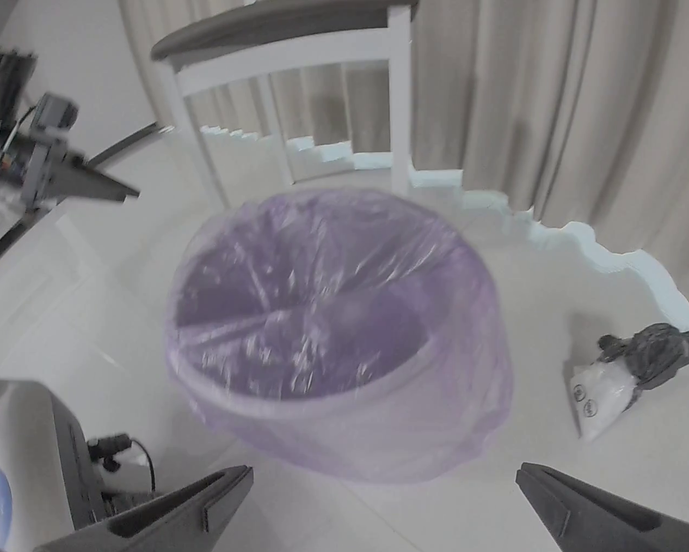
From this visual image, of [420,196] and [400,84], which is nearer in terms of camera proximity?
[400,84]

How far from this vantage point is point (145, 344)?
501 mm

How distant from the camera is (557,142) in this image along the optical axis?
1.501 feet

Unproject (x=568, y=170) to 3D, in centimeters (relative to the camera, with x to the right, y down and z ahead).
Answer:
(44.4, -23.7, 46.2)

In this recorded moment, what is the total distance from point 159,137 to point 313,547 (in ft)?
10.18

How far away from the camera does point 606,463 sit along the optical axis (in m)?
0.22

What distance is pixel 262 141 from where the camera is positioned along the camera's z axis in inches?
51.91

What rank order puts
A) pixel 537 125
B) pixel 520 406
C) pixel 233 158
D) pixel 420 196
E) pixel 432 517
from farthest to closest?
pixel 233 158 → pixel 420 196 → pixel 537 125 → pixel 520 406 → pixel 432 517

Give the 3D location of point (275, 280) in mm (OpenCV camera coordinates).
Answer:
(-64, 4, 261)

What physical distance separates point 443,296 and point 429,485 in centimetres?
25.5

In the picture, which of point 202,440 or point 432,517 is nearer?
point 432,517

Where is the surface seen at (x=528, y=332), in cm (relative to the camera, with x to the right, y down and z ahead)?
(30.2, 8.4, 39.8)

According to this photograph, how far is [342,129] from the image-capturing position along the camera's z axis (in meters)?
1.01

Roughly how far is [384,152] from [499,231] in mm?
508

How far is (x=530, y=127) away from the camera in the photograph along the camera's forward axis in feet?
1.61

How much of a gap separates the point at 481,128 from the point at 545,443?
0.66m

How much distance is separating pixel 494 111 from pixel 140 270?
0.96 meters

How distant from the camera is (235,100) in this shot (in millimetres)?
1325

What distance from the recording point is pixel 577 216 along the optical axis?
0.54 m

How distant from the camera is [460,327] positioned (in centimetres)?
15.4

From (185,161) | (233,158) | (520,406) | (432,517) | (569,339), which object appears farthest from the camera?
(185,161)

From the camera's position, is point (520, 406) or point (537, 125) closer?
point (520, 406)

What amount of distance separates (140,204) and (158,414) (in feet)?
3.41
